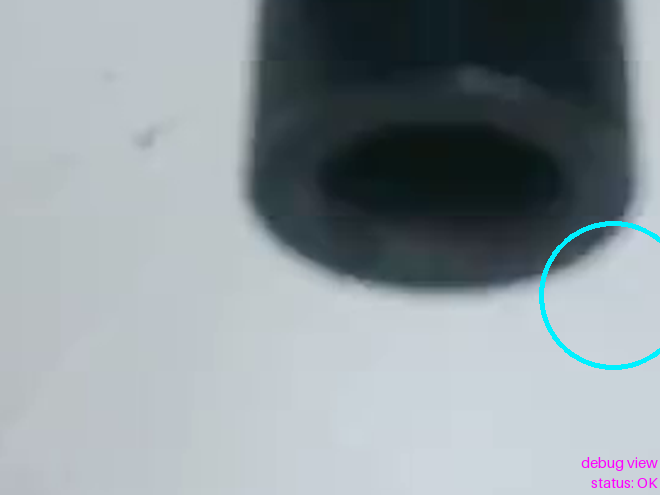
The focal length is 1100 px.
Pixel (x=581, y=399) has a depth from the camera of 283 millimetres.
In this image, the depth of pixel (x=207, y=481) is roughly 261 millimetres.
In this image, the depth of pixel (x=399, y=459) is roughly 273 millimetres.
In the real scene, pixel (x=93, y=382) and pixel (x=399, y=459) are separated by 76 millimetres, point to point.
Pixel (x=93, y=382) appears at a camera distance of 252 millimetres.
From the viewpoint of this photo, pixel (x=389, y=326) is 268 millimetres away.
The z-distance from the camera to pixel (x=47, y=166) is 243 millimetres.
